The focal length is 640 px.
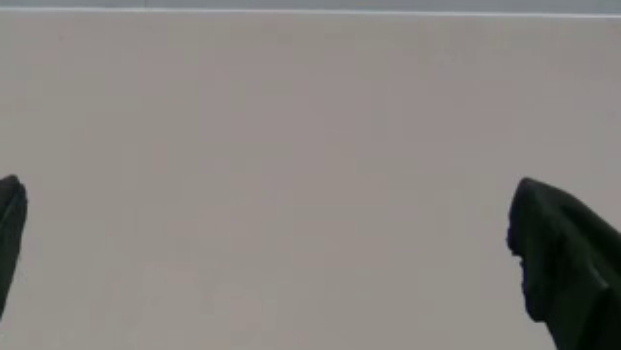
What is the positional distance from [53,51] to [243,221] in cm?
29.4

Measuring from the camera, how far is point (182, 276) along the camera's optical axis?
384 millimetres

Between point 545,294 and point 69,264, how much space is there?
33.1 cm

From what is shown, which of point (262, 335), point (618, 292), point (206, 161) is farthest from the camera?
point (206, 161)

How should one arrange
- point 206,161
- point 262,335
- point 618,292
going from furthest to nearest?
point 206,161 → point 262,335 → point 618,292

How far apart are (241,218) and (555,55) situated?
1.175 feet

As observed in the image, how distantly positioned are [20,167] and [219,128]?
15.4 cm

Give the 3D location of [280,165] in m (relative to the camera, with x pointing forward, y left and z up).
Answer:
(0.472, 0.024, 0.007)

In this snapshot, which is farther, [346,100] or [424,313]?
[346,100]

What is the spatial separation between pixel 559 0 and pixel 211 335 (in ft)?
2.047

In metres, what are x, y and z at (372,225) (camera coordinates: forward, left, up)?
(0.430, -0.039, -0.034)

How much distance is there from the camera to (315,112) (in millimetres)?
526

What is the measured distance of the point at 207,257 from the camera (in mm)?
397

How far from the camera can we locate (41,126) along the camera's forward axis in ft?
1.606

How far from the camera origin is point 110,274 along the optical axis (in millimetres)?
378

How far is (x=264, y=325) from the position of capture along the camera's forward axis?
1.186 feet

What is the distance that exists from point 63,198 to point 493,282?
0.287 metres

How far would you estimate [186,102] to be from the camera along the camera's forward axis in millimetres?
527

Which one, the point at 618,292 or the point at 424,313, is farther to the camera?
the point at 424,313

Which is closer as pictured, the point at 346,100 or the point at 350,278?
the point at 350,278

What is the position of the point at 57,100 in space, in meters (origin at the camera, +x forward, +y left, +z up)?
(0.520, 0.215, 0.063)

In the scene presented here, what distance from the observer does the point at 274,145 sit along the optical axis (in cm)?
49.0

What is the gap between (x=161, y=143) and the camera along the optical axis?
0.482 metres
